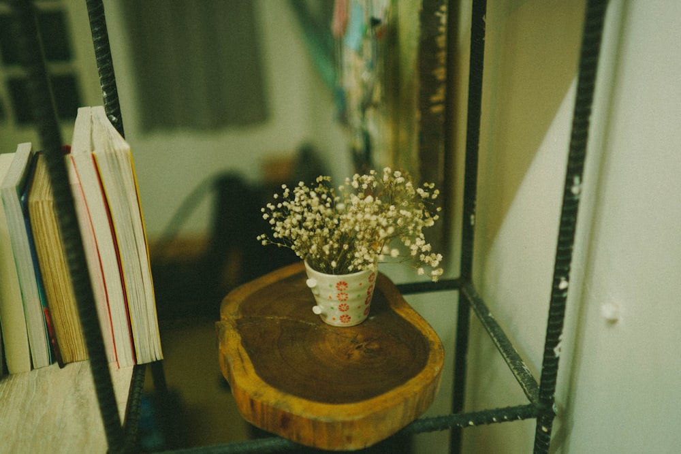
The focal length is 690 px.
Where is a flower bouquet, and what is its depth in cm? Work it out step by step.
Pixel: (354, 235)
Edge pixels: (263, 244), (438, 216)
Span in the image = √((438 - 263)² + (244 - 216)²) = 177 px
Actual span ≈ 16.0 cm
Distance from the camera = focal length × actual span / span in the image = 690 × 16.0 / 177 = 62.4 cm
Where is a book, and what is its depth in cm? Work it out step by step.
Pixel: (99, 241)
Edge pixels: (79, 109), (124, 366)
Span in the image = √((124 - 79)² + (366 - 109)²) = 261 px
Actual span ≈ 20.9 cm
Distance from the camera = focal length × actual span / span in the image = 690 × 20.9 / 261 = 55.3 cm
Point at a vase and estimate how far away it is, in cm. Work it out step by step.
Pixel: (342, 295)
Edge pixels: (307, 285), (370, 301)
Span in the image = √((370 - 307)² + (301 - 285)²) = 65 px
Actual span ≈ 5.9 cm
Distance from the camera = focal length × actual span / span in the image = 690 × 5.9 / 65 = 62.6 cm
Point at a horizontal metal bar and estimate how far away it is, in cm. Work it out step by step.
Pixel: (502, 342)
Edge pixels: (465, 284), (537, 401)
Span in the image = √((537 - 465)² + (401 - 284)²) = 137 px
Actual span ≈ 12.8 cm
Distance from the camera = focal length × actual span / span in the image = 690 × 12.8 / 137 = 64.5 cm
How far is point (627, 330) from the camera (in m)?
0.522
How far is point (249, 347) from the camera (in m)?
0.616
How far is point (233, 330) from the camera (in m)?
0.640
